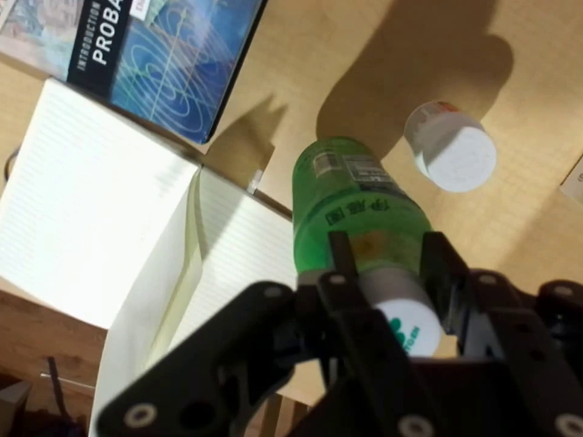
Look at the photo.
Quick one: depth of the bottle @ <351, 182>? I need it in mm.
209

Is the spot at pixel <241, 301> less than 300 mm away from where the picture was taken? Yes or no?
yes

How far does the spot at pixel <395, 142> sit from the spot at pixel <37, 216>? I need it in mm.
325

